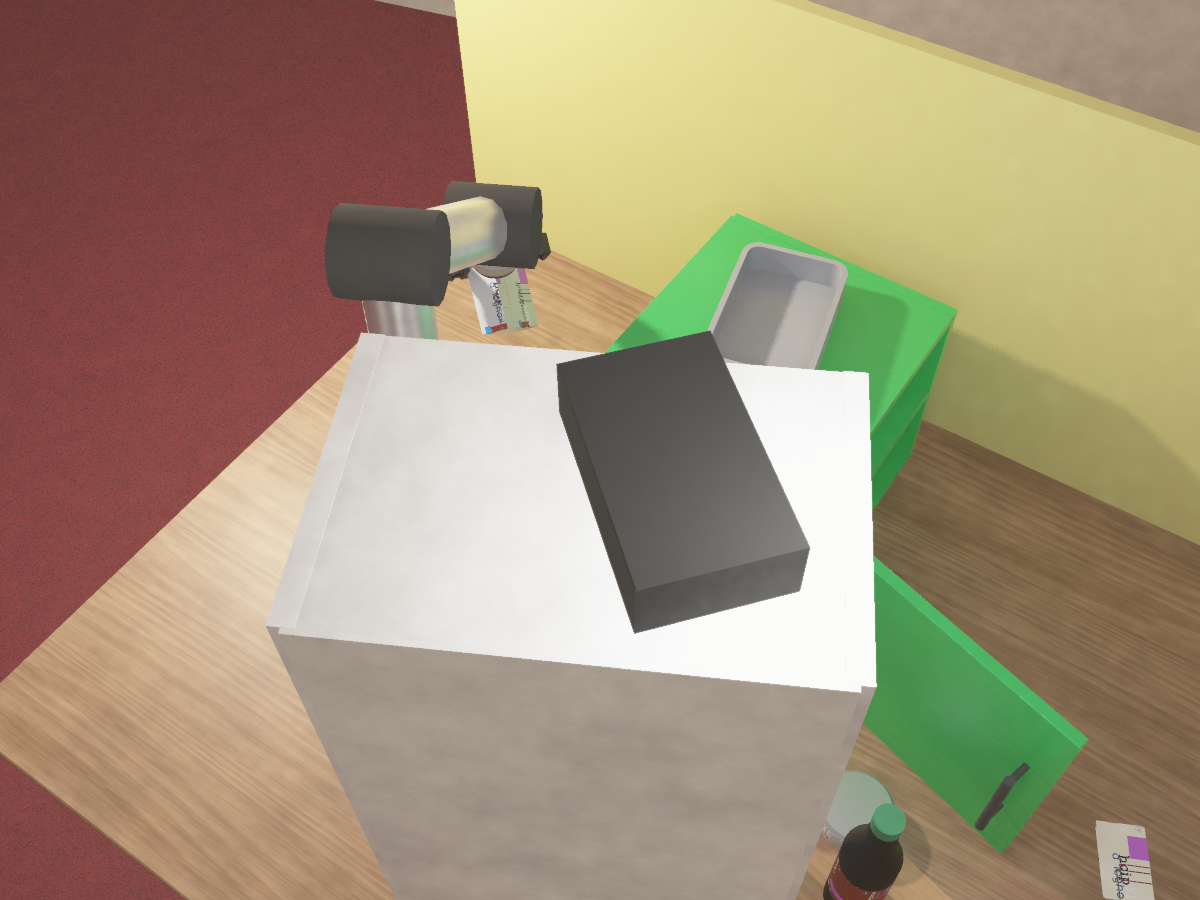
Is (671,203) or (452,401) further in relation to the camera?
(671,203)

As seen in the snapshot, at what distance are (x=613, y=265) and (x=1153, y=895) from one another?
1.109 m

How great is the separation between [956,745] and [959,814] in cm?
12.6

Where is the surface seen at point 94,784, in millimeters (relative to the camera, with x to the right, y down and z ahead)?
(-582, 385, 1377)

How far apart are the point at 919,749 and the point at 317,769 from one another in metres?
0.686

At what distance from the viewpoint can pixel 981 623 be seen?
1491 millimetres

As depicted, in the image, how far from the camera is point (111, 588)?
5.042 feet

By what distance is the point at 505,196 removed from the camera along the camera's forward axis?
1112mm

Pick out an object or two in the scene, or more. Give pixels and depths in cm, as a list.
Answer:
- box [679, 482]: 62.9 cm
- tray [778, 308]: 142.5 cm

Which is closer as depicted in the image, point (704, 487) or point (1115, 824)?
point (704, 487)

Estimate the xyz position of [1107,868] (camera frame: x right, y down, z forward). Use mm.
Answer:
(554, 456, 1304)

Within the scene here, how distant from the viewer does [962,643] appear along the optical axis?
1155mm

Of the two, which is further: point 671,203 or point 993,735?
point 671,203

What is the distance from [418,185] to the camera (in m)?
3.109

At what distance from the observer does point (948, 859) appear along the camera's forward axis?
1313 millimetres

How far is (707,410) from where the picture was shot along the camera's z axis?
65.8 cm

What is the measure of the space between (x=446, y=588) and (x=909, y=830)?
0.884 metres

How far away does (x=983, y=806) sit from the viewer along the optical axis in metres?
1.287
